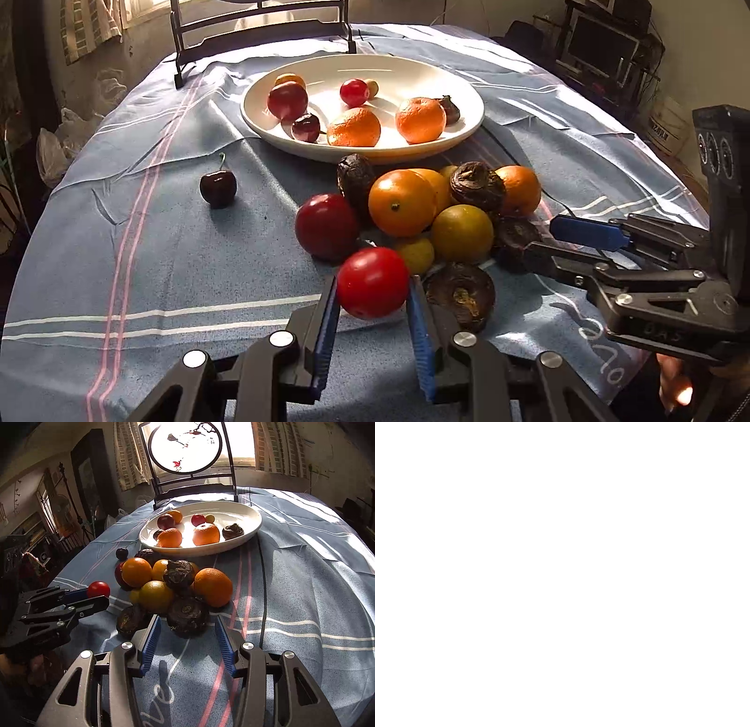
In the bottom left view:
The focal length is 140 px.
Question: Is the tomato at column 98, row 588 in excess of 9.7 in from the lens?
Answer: no

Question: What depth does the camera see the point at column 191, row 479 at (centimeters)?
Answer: Depth: 49.2 cm.

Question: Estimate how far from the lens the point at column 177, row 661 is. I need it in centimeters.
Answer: Somewhere near 11.3 cm.

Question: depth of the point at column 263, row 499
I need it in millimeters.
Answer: The depth is 439 mm.

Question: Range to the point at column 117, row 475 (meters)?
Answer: Its depth is about 0.939 m.

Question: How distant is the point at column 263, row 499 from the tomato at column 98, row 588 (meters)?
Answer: Around 0.594 m, point to point.

